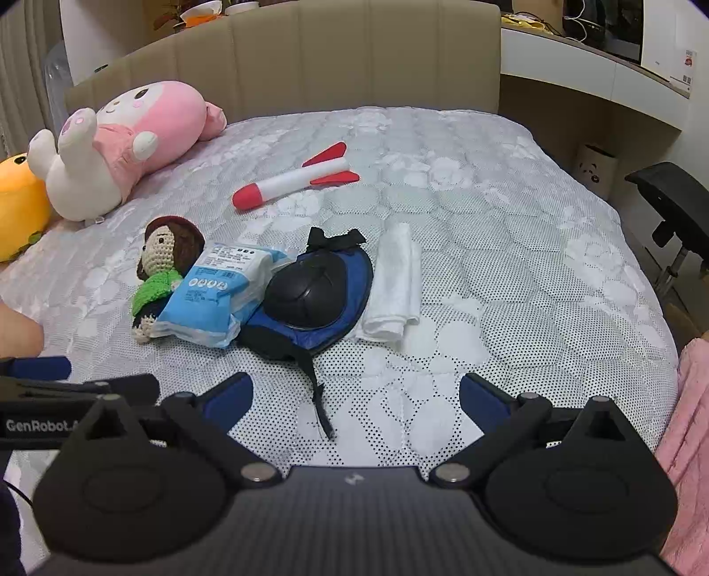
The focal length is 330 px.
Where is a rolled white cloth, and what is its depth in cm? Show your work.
Position in the image: (395, 284)
Edge pixels: (373, 278), (421, 292)
Apparent span = sqrt((421 - 373)^2 + (292 - 278)^2) = 50 px
Physical span ≈ 4.1 cm
Depth = focal length * physical span / apparent span = 330 * 4.1 / 50 = 27.1 cm
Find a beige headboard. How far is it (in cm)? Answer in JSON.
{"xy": [284, 62], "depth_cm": 69.2}
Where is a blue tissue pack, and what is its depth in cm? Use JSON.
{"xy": [217, 297], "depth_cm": 24.2}
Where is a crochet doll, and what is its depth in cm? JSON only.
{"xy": [165, 270], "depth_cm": 28.2}
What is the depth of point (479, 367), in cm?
23.1
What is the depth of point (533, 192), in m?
0.41
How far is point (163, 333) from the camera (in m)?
0.25
